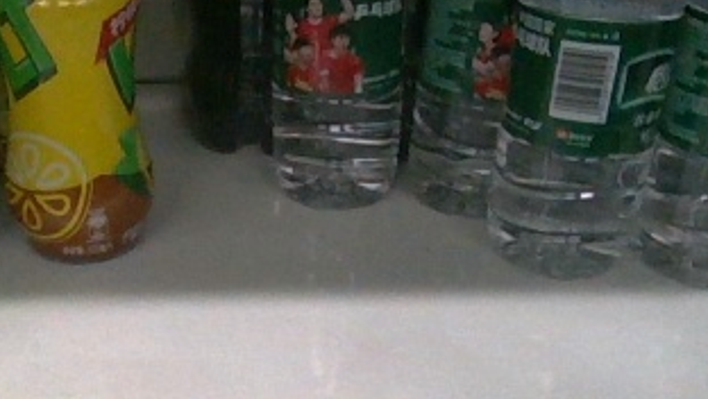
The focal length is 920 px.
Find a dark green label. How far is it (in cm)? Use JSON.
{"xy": [586, 87], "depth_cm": 35.9}
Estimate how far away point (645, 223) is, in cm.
40.3
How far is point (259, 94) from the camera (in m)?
0.49
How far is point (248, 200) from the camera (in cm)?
47.6
